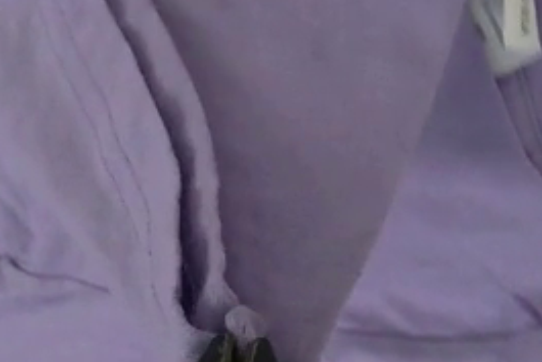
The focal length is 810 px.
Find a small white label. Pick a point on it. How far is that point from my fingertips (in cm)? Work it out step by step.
Where the fingertips would meet: pixel (242, 353), depth ≈ 14.9 cm
Small white label: pixel (502, 9), depth ≈ 21.0 cm
Ahead = object depth − fingertip depth = 21.0 − 14.9 = 6.1 cm
Right of the fingertips ≈ 6.6 cm
Down from the fingertips ≈ -8.2 cm
Distance = √(ahead² + right² + down²) = √(6.1² + 6.6² + (-8.2)²) = 12.2 cm
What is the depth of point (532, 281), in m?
0.256
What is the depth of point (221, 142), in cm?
25.3
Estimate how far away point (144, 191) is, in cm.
25.3
